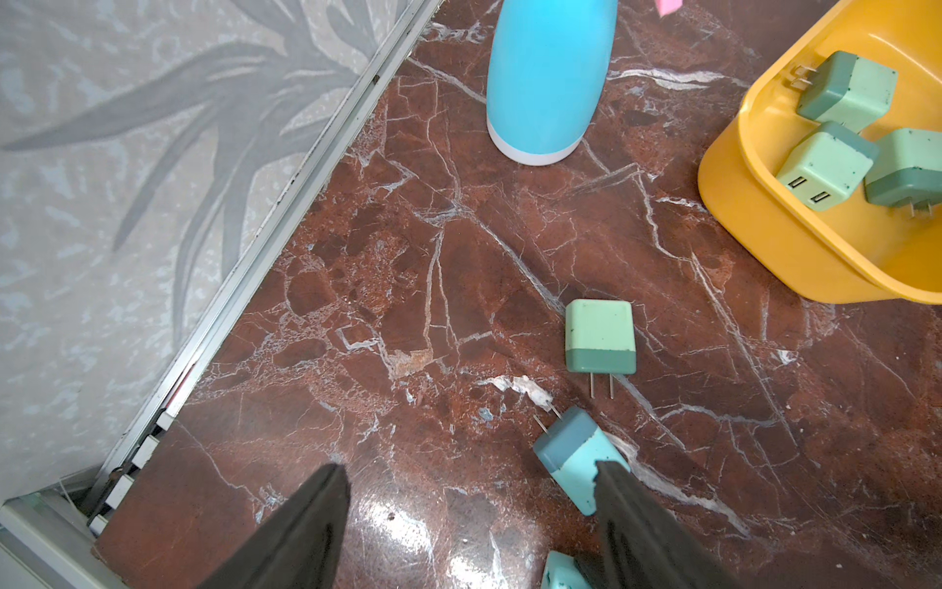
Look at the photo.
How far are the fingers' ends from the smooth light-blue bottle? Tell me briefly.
Around 8.1 inches, I'd say.

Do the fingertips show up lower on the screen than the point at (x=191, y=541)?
No.

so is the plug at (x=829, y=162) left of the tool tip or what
No.

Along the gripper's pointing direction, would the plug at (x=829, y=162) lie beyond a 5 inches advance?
Yes.

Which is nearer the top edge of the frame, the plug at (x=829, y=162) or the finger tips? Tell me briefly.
The plug at (x=829, y=162) is nearer the top of the frame than the finger tips.

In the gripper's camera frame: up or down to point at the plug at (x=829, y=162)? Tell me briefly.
Up from the camera's view.

